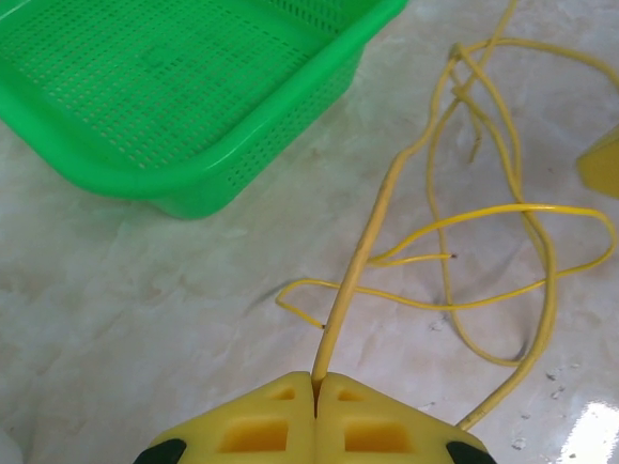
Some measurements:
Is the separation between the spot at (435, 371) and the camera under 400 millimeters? yes
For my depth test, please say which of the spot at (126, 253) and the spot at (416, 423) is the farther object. the spot at (126, 253)
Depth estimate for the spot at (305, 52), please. 365 millimeters
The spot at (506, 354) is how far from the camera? 252 millimeters
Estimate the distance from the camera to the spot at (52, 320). 270 millimeters
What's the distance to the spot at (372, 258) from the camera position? 283 millimeters
